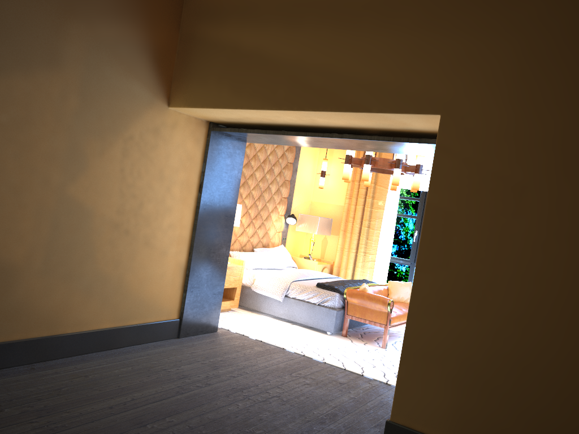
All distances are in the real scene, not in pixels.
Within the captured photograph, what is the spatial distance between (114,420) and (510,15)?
11.3 ft

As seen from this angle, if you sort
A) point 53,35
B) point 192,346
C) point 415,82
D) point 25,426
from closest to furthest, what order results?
point 25,426
point 415,82
point 53,35
point 192,346

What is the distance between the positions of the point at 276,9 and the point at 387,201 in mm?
4836

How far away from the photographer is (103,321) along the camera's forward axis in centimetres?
429

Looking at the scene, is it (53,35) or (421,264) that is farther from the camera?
(53,35)

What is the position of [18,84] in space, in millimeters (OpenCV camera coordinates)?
(-1846, -974, 3412)

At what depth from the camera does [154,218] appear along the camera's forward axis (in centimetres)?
460

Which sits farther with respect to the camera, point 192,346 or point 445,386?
point 192,346

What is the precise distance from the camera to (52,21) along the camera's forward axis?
3.54 metres

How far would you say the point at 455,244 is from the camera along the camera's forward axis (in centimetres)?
311

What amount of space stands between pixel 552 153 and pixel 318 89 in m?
1.66

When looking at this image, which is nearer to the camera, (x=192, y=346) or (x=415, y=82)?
(x=415, y=82)

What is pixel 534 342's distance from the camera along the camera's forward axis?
9.33 feet

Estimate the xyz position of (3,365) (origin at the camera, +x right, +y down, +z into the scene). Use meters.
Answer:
(-2.05, 0.99, 3.60)

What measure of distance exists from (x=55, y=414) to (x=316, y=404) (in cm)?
185

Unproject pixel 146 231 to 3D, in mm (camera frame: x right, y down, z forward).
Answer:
(-1295, 35, 4546)

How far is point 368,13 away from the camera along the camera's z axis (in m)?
3.52

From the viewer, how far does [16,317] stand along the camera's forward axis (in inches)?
144

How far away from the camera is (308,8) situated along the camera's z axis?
379cm

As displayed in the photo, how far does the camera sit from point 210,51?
431 centimetres

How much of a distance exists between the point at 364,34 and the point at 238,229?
4347 mm

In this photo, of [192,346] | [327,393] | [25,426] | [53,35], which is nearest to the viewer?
[25,426]

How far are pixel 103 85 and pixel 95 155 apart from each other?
56 centimetres
